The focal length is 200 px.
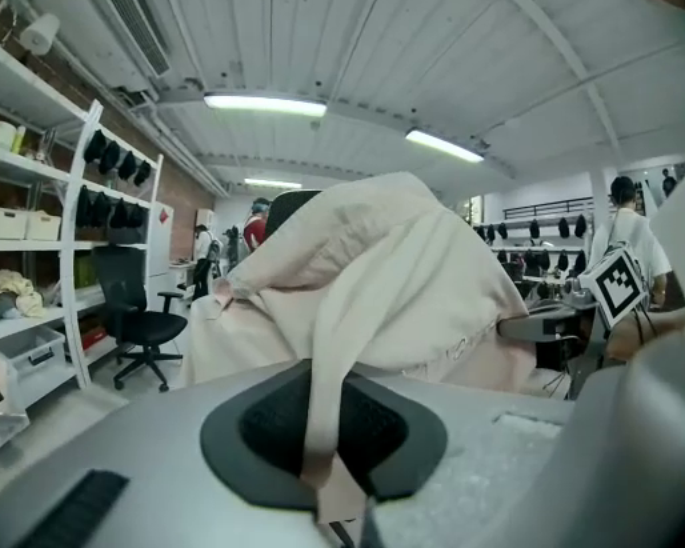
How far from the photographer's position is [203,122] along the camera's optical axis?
205.5cm

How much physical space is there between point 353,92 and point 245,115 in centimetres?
149.8

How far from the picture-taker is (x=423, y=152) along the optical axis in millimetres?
2964

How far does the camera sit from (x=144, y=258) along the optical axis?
1.433m

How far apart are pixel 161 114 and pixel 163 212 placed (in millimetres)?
1595

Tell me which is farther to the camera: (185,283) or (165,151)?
(185,283)

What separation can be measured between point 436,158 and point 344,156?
65.11 inches

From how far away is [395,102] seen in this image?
1854 mm

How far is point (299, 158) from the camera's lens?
11.311 feet

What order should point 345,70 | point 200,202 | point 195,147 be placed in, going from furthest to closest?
point 200,202 > point 195,147 > point 345,70

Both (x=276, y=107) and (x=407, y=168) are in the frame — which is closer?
(x=276, y=107)

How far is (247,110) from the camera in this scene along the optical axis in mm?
1957

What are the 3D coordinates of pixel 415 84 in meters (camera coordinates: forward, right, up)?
(1.546, 0.820, 1.925)

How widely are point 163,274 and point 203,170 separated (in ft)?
7.340

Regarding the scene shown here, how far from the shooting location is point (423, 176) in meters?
3.950

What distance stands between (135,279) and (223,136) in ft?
8.861

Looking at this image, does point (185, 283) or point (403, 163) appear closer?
point (185, 283)

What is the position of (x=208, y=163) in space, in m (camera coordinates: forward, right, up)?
(3.121, -2.632, 2.190)

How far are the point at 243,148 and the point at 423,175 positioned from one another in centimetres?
366.7

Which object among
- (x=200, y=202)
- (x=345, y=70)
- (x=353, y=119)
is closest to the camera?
(x=345, y=70)

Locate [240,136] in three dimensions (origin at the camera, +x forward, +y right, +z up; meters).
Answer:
(2.597, -1.631, 2.249)

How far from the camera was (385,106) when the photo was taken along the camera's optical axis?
1.943 metres

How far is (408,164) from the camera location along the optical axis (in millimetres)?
3472
